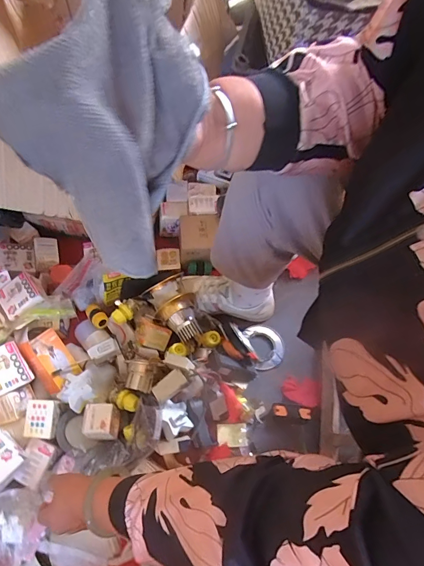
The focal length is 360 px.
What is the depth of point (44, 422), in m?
0.64
